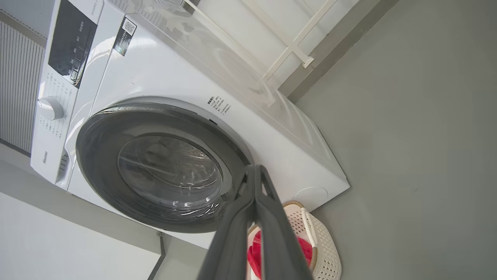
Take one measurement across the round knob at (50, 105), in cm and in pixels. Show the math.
Actual span ≈ 5.1 cm
Edges: (48, 96), (54, 120)
Span in the image = √((54 - 48)² + (120 - 96)²) = 25 px
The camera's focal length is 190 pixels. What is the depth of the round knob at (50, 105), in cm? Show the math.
Distance = focal length × actual span / span in the image = 190 × 5.1 / 25 = 38.8 cm
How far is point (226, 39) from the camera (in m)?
1.112
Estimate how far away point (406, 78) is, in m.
0.619
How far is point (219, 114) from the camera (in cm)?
42.6
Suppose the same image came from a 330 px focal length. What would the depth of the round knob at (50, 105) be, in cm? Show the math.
Distance = focal length × actual span / span in the image = 330 × 5.1 / 25 = 67.3 cm
